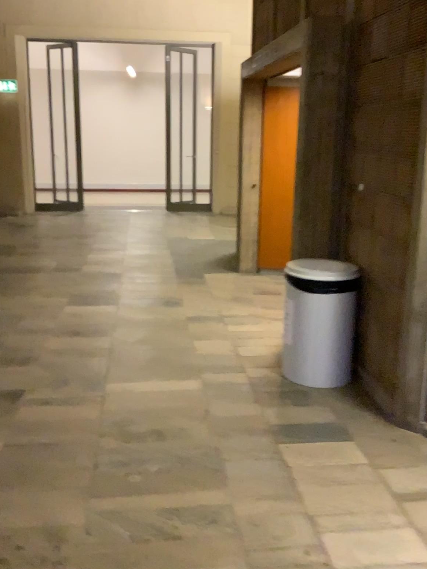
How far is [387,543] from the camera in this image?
2309 mm

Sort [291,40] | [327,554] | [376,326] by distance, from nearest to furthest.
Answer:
[327,554] → [376,326] → [291,40]

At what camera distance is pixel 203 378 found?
3.77 m

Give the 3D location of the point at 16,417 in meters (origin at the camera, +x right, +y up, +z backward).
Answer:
(-1.05, -0.71, -3.21)

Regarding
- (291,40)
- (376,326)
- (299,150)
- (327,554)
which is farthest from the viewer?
(291,40)

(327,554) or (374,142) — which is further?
(374,142)

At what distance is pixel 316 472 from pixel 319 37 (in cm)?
263

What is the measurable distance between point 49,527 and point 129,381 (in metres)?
1.38

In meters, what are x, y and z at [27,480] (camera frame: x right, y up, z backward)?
(-0.82, -0.86, -2.65)

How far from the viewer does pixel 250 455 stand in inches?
114

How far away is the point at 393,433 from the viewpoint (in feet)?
10.3

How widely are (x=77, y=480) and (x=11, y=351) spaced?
171 centimetres

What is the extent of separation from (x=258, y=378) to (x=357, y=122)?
1754mm

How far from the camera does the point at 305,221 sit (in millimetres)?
3986

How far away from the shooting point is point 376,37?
11.2ft

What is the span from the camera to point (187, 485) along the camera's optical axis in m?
2.65

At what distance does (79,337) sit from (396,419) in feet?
7.61

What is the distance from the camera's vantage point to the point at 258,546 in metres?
2.28

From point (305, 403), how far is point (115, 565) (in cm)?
160

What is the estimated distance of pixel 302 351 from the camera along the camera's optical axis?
364cm

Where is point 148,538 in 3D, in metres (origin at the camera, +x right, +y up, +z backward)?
(-0.25, -0.96, -2.31)

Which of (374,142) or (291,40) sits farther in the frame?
(291,40)
